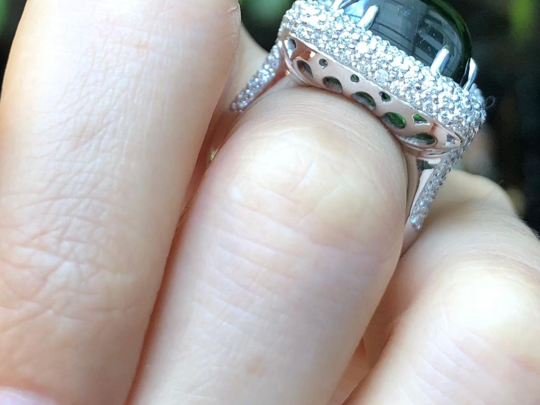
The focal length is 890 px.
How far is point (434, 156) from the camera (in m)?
0.080
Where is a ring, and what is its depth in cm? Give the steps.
Location: (386, 72)
Edge pixels: (296, 1), (471, 138)
Apparent size = sqrt((471 - 296)^2 + (138 - 1)^2) = 222 px
True size: about 1.9 cm
Depth = focal length * true size / apparent size = 890 * 1.9 / 222 = 7.6 cm
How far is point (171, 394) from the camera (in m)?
0.067
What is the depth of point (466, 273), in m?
0.077
